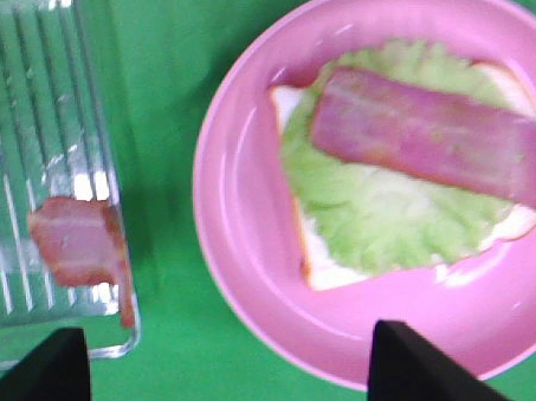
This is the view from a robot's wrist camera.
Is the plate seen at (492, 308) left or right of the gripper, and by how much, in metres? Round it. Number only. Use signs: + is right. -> 0.15
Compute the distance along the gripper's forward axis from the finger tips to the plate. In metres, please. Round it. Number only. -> 0.17
